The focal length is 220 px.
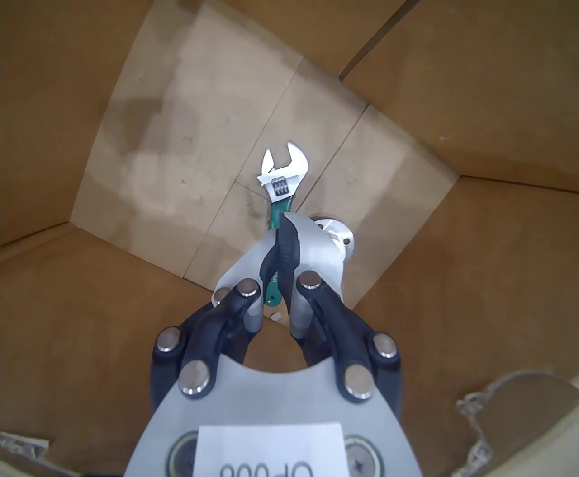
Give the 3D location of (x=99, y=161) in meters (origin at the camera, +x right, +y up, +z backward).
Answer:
(-0.152, 0.058, -0.177)

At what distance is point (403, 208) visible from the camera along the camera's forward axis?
0.652 ft

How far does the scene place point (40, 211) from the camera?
15.4 centimetres

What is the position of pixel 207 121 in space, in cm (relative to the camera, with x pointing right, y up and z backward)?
(-5.8, 8.7, -17.2)

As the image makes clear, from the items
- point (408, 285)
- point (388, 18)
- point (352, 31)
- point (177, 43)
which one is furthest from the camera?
point (408, 285)

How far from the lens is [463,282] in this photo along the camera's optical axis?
14.5cm

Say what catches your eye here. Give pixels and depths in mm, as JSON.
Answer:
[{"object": "wrench", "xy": [283, 180], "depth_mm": 181}]

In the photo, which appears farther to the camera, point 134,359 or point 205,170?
point 205,170

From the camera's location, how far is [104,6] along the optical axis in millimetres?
113

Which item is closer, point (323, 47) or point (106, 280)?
point (323, 47)

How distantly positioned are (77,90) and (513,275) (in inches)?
11.73

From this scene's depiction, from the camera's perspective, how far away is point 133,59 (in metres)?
0.155

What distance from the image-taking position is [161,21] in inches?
5.80

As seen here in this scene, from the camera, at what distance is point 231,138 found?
0.176 meters

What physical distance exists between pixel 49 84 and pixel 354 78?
19.0cm

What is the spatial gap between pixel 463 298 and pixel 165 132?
0.253 meters

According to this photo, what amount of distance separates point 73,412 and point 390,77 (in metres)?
0.244

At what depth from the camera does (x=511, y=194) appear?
141 mm
